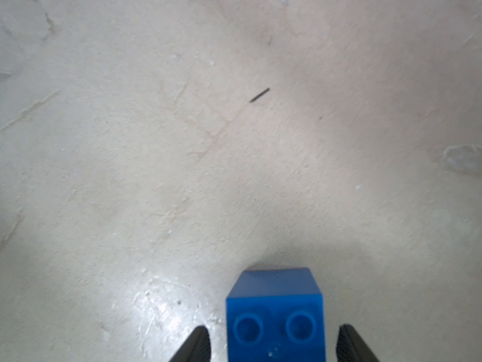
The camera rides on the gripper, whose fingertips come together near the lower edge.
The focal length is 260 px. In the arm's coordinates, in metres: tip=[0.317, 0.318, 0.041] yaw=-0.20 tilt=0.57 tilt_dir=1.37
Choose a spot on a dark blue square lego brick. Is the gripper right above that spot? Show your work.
Dark blue square lego brick: at (275, 339)
Where the gripper would land: (274, 344)
Error right in the image ~ 0.000 m
Error up in the image ~ 0.007 m
Image right, in the arm's axes = (cos(yaw), sin(yaw)) = (cos(-0.20), sin(-0.20)) = (0.980, -0.199)
Image up, in the arm's axes = (-sin(yaw), cos(yaw)) = (0.199, 0.980)
Move = error right * image right + error up * image up = 0.000 * (0.980, -0.199) + 0.007 * (0.199, 0.980) = (0.001, 0.007) m
Goal = tip + move = (0.317, 0.318) + (0.001, 0.007) = (0.318, 0.325) m
Distance to move = sqrt(0.001**2 + 0.007**2) = 0.007 m
Lined up (within 0.02 m)? 0.007 < 0.02, so yes
